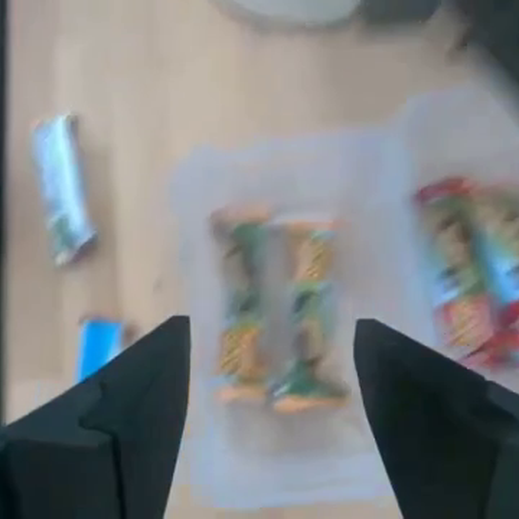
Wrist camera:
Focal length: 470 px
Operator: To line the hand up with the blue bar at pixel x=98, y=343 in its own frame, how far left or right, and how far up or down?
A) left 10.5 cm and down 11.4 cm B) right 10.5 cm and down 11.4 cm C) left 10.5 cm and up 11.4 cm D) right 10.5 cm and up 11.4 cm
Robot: A)
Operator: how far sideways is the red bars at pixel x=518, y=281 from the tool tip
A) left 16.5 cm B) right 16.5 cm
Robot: B)
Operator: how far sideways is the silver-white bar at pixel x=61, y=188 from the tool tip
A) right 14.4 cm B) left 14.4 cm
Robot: B)
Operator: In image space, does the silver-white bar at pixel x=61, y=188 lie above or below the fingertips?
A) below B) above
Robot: B)
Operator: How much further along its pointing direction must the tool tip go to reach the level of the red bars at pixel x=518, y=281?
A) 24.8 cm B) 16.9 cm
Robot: B)
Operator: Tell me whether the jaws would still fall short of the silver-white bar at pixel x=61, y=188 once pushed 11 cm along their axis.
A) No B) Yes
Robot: B)
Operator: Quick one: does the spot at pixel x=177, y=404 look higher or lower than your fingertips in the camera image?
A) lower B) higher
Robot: A)
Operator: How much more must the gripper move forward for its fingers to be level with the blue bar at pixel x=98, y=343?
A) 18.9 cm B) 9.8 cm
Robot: A)
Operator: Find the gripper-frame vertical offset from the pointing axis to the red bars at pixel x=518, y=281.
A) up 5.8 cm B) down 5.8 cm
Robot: B)
